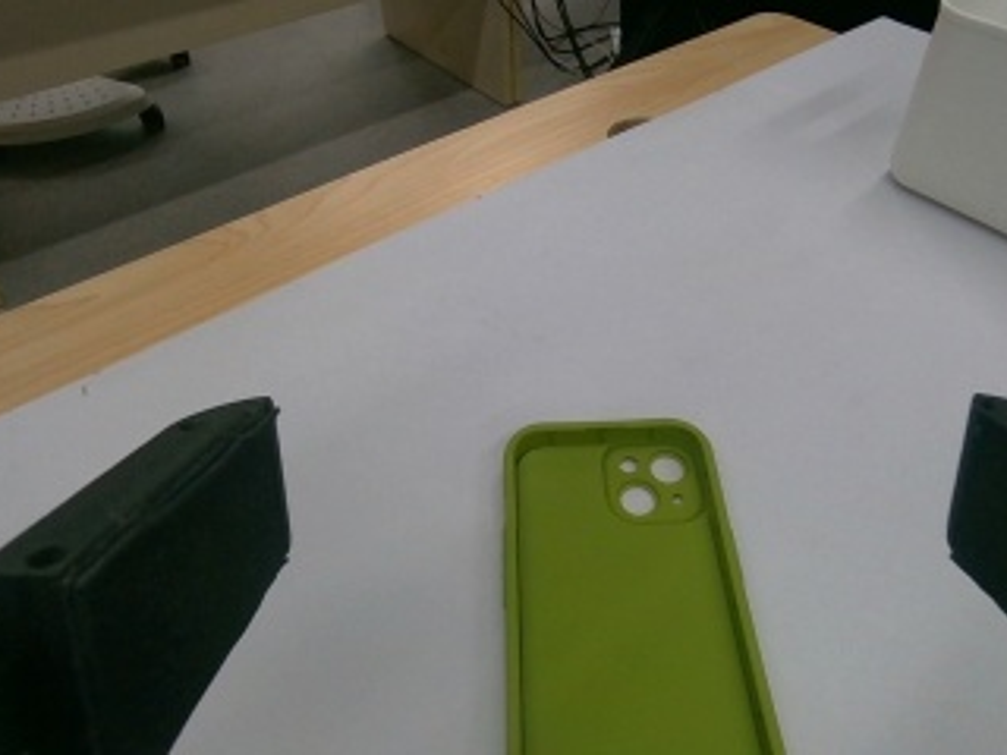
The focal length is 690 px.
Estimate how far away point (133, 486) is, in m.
0.064
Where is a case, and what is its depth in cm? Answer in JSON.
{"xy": [640, 615], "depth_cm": 21.8}
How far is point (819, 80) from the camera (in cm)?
46.7
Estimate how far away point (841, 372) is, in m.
0.290
